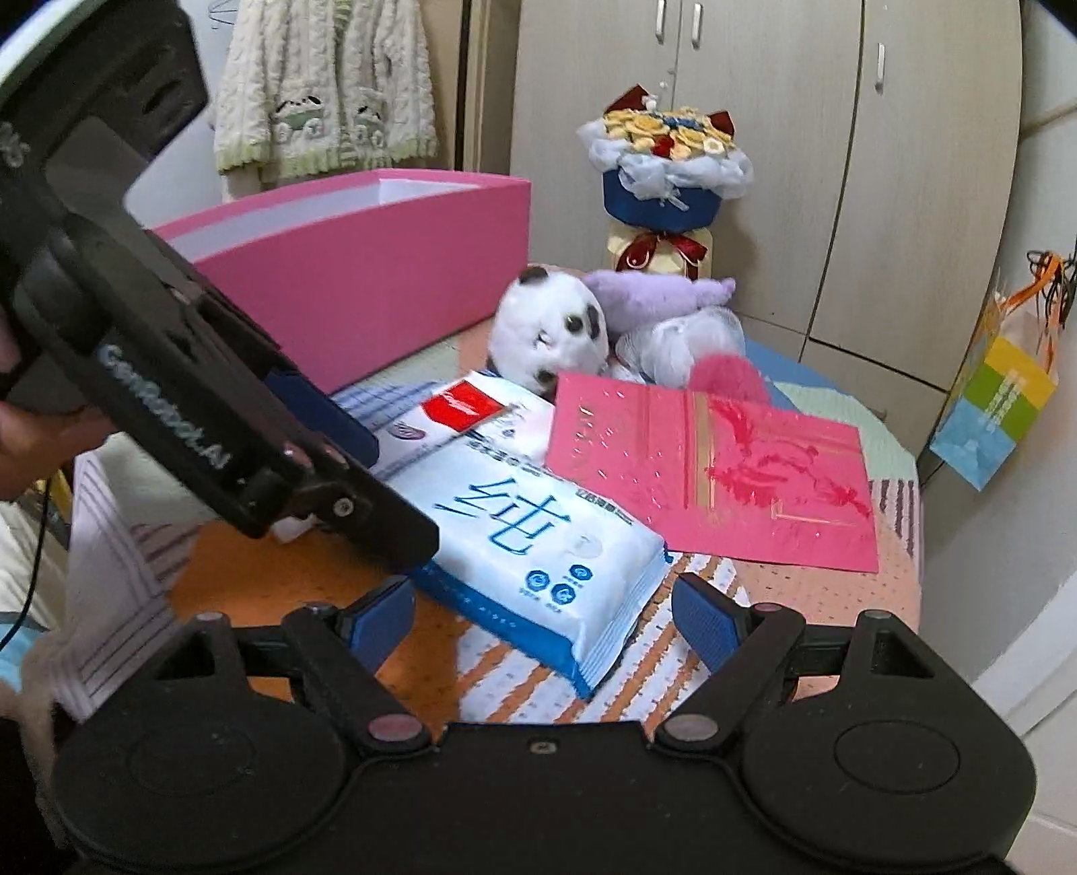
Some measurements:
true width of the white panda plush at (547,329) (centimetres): 6.9
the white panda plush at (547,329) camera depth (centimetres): 26.2
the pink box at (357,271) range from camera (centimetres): 27.2
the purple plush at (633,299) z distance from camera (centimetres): 30.7
